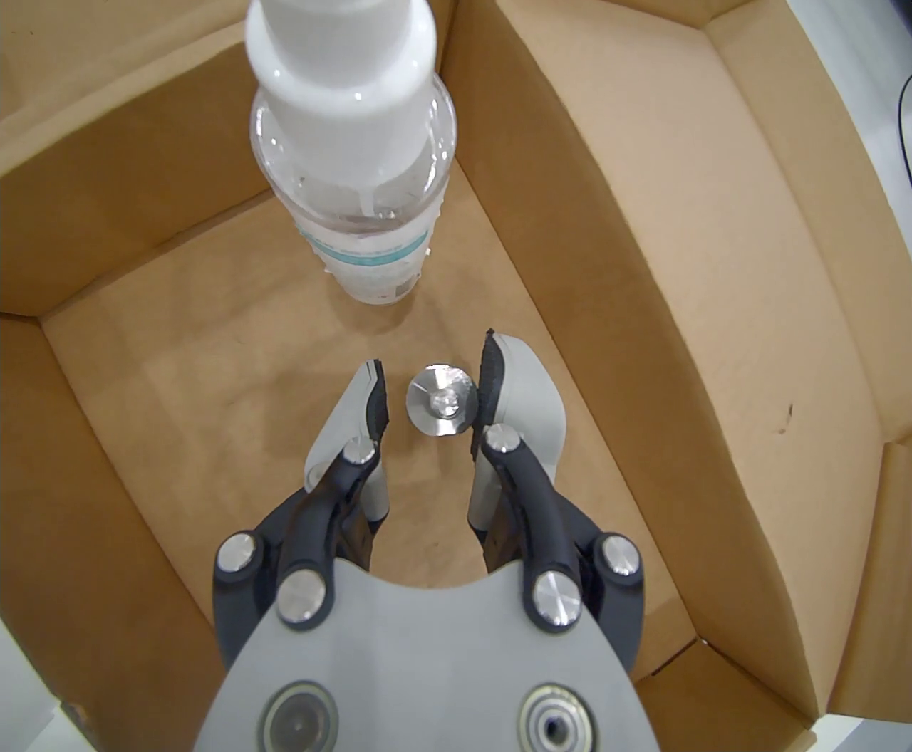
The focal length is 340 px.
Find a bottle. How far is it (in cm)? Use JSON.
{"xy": [354, 164], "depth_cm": 5.5}
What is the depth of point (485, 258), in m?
0.16
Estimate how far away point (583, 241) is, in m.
0.12
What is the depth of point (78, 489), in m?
0.12
